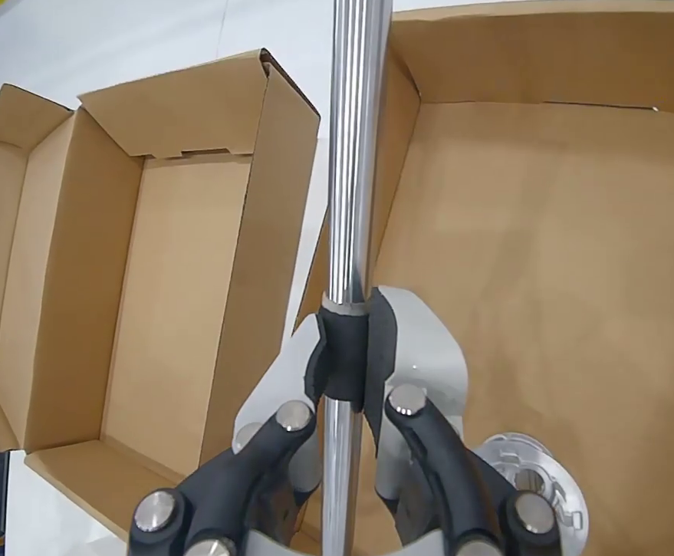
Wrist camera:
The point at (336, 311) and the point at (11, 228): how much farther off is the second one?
34 centimetres farther.

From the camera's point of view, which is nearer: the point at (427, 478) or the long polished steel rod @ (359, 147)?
Should be the point at (427, 478).

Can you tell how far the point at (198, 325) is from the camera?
About 32 centimetres.

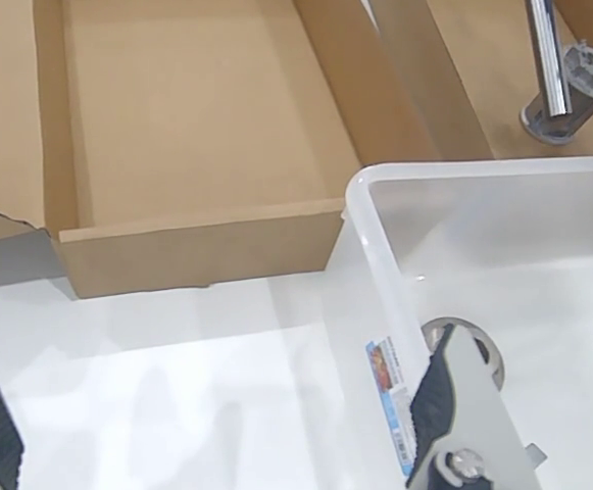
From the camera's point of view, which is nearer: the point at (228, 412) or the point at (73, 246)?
Should be the point at (73, 246).

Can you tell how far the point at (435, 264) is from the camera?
About 33 centimetres.

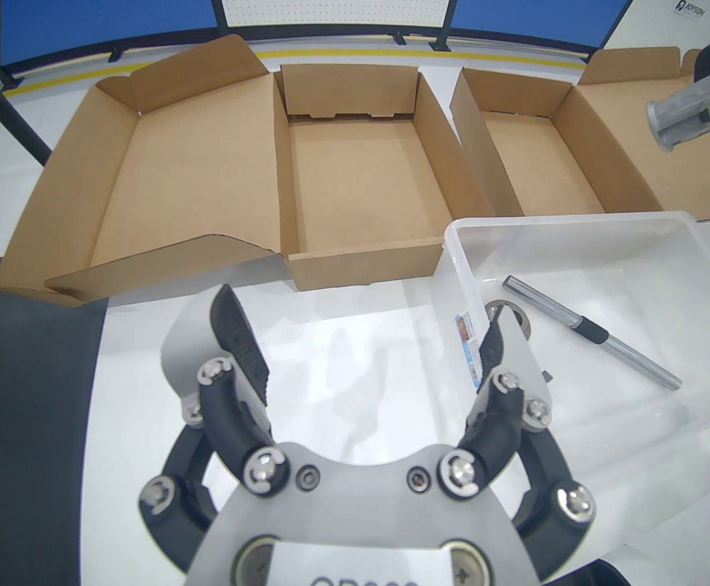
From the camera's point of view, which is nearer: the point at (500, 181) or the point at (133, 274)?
Should be the point at (133, 274).

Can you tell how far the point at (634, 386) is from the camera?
About 27 centimetres.

